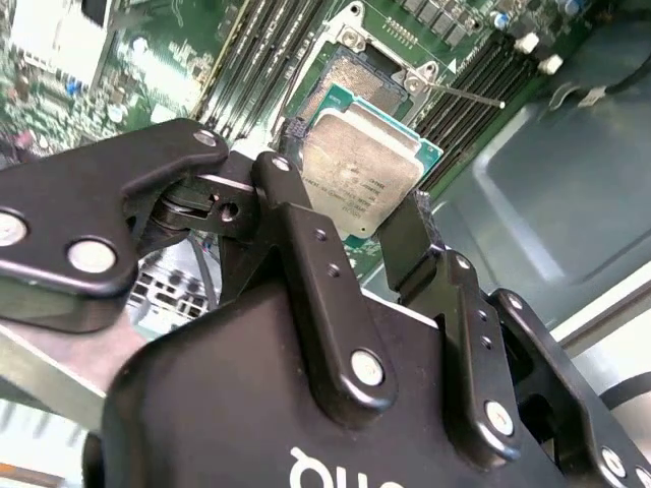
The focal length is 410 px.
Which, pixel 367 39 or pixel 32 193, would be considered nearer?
pixel 32 193

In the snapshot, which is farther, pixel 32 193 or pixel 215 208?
pixel 215 208

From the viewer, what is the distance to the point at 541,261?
0.191 m

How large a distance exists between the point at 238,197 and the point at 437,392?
0.067 metres

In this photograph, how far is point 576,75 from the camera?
227 mm

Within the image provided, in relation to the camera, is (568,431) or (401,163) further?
(401,163)

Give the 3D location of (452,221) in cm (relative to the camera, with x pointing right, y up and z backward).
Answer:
(8.6, 1.4, -26.8)

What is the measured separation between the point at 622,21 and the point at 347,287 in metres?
0.241

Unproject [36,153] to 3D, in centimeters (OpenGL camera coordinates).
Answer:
(-19.3, 6.0, -26.8)

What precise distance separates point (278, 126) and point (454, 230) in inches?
5.18

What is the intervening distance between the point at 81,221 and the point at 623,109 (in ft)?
0.763

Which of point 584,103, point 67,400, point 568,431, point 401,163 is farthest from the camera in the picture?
point 584,103

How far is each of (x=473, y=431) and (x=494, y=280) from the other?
0.514ft

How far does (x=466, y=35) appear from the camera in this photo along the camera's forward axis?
23.1 centimetres

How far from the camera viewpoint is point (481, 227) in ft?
0.788

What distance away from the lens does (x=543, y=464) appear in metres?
0.079

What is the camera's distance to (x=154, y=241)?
96 millimetres

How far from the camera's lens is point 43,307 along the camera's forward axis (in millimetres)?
58

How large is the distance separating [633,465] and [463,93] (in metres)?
0.195

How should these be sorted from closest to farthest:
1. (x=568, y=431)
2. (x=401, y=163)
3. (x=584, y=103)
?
(x=568, y=431), (x=401, y=163), (x=584, y=103)

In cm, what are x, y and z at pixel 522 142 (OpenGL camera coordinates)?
(12.2, 6.1, -24.6)

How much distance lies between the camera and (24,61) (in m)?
0.235

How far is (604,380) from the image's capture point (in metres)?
0.328
